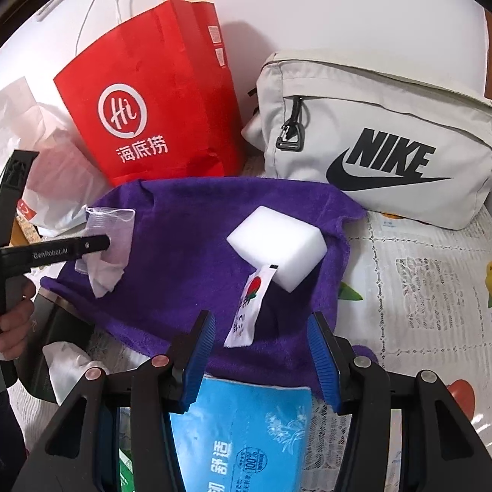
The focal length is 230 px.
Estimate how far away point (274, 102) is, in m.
0.230
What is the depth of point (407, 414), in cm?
5.8
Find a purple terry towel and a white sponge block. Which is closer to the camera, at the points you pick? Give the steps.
Purple terry towel: at (183, 268), depth ≈ 24.2 cm
White sponge block: at (270, 238), depth ≈ 19.2 cm
Comparison: 19.2 < 24.2
Closer to the camera: white sponge block
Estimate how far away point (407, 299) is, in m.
0.185
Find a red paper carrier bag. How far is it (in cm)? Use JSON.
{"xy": [150, 100], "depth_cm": 20.4}
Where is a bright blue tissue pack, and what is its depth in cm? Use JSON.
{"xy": [242, 436], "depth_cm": 9.9}
